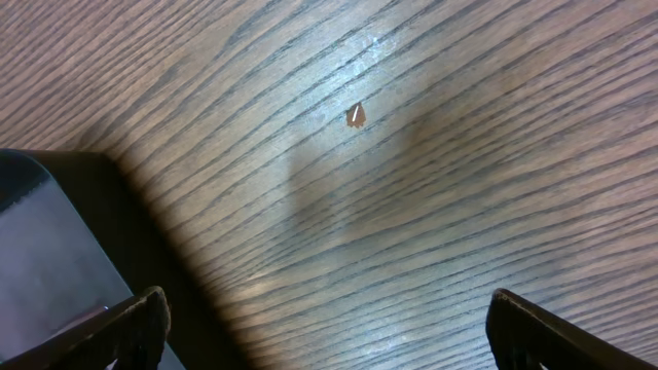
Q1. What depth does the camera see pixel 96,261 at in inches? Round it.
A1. Approx. 8 in.

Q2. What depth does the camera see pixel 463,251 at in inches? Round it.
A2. Approx. 6 in.

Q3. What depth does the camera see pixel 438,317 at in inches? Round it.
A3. Approx. 7 in.

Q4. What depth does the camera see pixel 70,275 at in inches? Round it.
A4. Approx. 8 in.

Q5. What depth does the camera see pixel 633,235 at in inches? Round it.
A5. Approx. 6 in.

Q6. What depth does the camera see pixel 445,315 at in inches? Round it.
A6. Approx. 7 in.

